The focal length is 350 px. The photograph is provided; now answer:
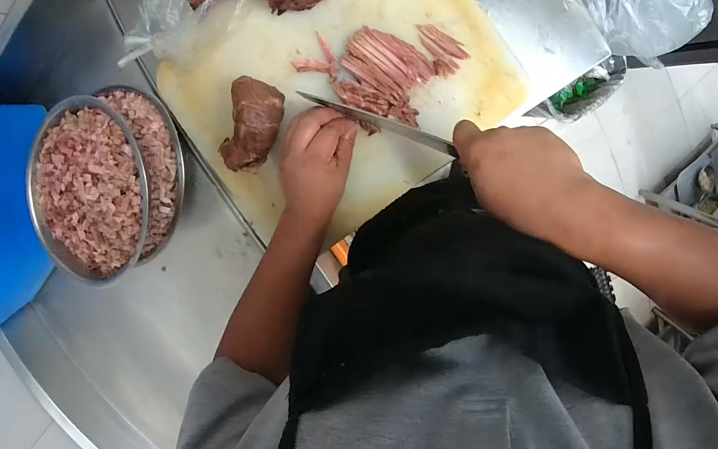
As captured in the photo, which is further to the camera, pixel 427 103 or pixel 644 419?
pixel 427 103

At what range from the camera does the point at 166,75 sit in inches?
14.66

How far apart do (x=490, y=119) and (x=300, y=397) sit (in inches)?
14.12

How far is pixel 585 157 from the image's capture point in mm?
1227

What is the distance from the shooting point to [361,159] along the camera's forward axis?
1.334 ft

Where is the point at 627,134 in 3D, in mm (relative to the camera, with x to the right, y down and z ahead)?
(1188, -384, 1143)

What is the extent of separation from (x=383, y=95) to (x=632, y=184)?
1.485 metres

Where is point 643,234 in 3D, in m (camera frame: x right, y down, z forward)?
(0.199, 0.010, 0.181)

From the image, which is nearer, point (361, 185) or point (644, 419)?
point (644, 419)

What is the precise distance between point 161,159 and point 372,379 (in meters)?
0.350

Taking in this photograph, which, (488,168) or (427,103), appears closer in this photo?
(488,168)

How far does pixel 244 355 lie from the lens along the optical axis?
0.336 m

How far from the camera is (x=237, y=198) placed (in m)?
0.431

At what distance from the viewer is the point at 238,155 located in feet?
1.234

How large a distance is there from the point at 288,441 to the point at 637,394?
0.687 feet

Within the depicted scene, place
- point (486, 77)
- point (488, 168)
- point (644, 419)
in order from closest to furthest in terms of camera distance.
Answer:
point (644, 419)
point (488, 168)
point (486, 77)

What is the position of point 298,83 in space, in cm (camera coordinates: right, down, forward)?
(-7.3, -16.7, 38.0)

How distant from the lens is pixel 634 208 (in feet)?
0.616

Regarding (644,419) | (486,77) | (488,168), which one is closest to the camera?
(644,419)

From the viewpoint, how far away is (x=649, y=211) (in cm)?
18.3

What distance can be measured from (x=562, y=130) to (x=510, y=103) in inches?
42.89

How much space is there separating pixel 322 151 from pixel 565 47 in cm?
37.1

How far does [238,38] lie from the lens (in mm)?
353
